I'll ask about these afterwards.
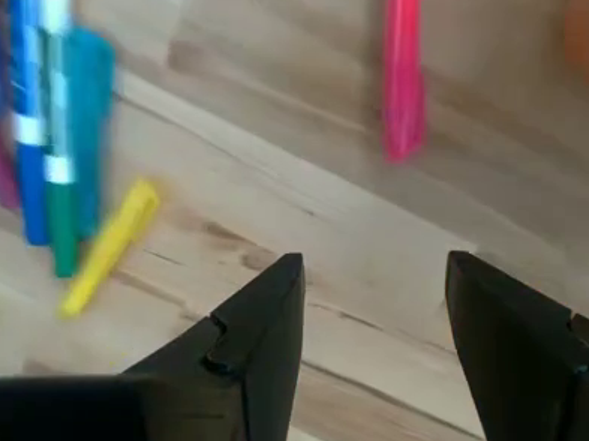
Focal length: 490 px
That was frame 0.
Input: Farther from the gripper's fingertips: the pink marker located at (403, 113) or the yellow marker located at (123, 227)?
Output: yellow marker
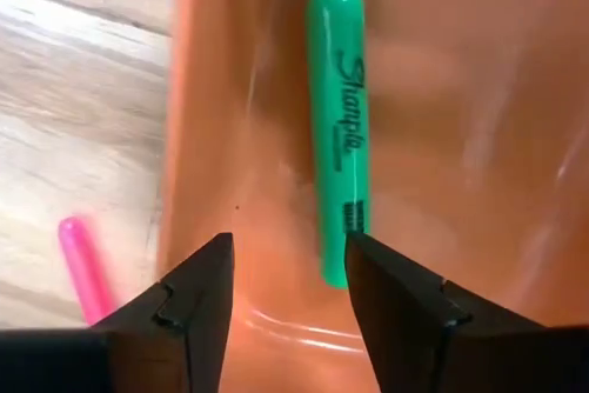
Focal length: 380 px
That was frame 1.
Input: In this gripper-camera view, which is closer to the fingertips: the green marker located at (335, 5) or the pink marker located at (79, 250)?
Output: green marker
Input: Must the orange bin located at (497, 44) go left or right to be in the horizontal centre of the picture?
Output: left
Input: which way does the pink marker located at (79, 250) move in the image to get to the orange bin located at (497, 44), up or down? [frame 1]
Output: up
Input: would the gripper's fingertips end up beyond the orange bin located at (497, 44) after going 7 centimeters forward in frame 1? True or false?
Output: True.
